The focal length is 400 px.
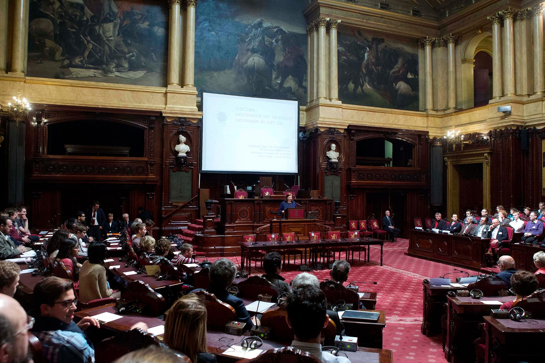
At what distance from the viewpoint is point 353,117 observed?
16169mm

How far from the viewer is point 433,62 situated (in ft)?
57.5

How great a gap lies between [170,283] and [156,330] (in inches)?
50.8

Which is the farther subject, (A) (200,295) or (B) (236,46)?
(B) (236,46)

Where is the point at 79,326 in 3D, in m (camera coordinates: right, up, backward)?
(-1.34, -1.01, -2.77)

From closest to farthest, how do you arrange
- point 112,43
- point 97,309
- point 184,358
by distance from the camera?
point 184,358, point 97,309, point 112,43

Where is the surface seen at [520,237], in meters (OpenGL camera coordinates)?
(6.33, -1.42, -10.21)

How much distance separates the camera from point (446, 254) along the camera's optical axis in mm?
10820

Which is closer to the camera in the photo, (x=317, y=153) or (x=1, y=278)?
(x=1, y=278)

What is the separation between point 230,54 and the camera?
15595 mm

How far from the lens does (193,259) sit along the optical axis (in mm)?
5948

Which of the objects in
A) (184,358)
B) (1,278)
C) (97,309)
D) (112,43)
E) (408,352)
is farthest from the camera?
(112,43)

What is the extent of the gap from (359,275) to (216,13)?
38.4 ft

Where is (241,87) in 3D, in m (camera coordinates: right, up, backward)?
(-1.22, 3.70, -15.67)

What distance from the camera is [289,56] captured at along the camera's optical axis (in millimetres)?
16424

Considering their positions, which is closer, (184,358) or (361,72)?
(184,358)

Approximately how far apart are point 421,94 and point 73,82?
13.9m

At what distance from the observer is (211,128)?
14253 millimetres

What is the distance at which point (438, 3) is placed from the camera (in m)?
17.3

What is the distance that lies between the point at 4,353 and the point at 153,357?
1.77ft

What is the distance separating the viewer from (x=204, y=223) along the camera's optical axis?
469 inches

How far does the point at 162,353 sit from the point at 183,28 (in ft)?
48.9

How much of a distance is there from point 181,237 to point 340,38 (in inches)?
413
